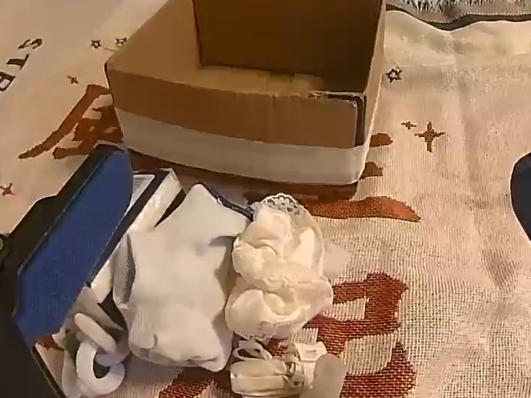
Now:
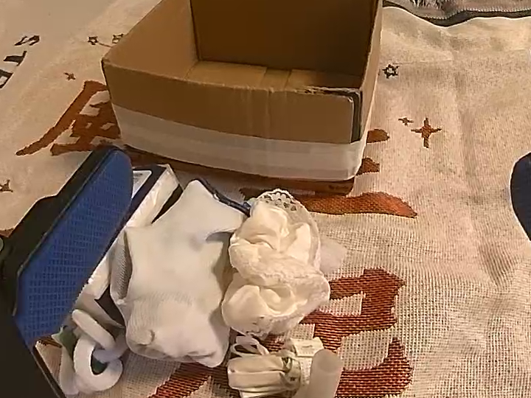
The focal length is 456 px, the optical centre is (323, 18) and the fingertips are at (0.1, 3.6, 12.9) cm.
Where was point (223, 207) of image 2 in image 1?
[226, 211]
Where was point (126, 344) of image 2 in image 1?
[129, 348]
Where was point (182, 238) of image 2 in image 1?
[185, 242]
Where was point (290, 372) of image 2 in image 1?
[294, 377]
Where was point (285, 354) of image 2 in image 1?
[288, 358]
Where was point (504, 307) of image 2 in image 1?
[507, 312]
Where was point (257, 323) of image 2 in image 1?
[260, 328]
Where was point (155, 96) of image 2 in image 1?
[158, 100]
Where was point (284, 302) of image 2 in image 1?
[288, 307]
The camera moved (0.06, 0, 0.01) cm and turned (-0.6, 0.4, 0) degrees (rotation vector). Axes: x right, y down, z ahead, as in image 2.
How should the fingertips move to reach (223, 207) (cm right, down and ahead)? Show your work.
Match in image 1: (226, 211)
Lens distortion: too large to triangulate
Depth ≈ 27.1 cm
Right of the camera ≈ -6.5 cm
Down from the camera ≈ 12.2 cm
From the fingertips = (right, down, depth) − fingertips = (-6.5, 12.2, 27.1) − (0.1, 3.6, 12.9) = (-6.6, 8.6, 14.2) cm
Between the fingers? no
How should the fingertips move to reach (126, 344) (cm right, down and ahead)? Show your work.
Match in image 1: (129, 348)
Lens distortion: too large to triangulate
Depth ≈ 20.7 cm
Right of the camera ≈ -12.1 cm
Down from the camera ≈ 20.1 cm
From the fingertips = (right, down, depth) − fingertips = (-12.1, 20.1, 20.7) − (0.1, 3.6, 12.9) = (-12.2, 16.5, 7.8) cm
Between the fingers? no
